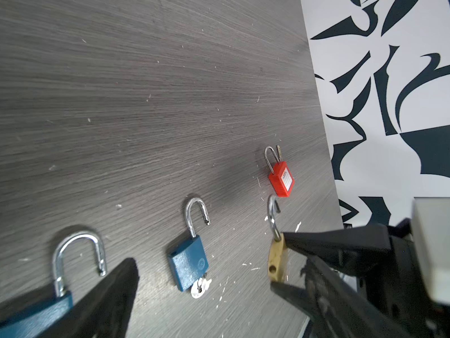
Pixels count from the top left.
Input: First claim: the red padlock seen at 281,177 is not nearer the camera than the blue padlock seen at 189,264. Second claim: the blue padlock seen at 189,264 is not nearer the camera than the red padlock seen at 281,177. Which is accurate, the second claim or the first claim?
Output: the first claim
Input: If the silver shackle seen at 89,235 is dragged toward the red padlock seen at 281,177, which side of the silver shackle trails, left or right?
Output: left
Input: Suppose the picture is shown in a mirror. Does the silver shackle then appear on the left?
Output: no
Input: Picture this frame reflected across its horizontal center line. On which side of the red padlock seen at 281,177, left or right, does the blue padlock seen at 189,264 land?
Output: left
Input: Suppose the brass padlock seen at 277,263 is centered in the frame; which way should the camera turn to center the blue padlock seen at 189,264 instead, left or right?
Output: left
Input: Comparing closeness to the camera, which of these claims is accurate: the silver shackle is nearer or the red padlock seen at 281,177 is nearer?
Output: the silver shackle is nearer
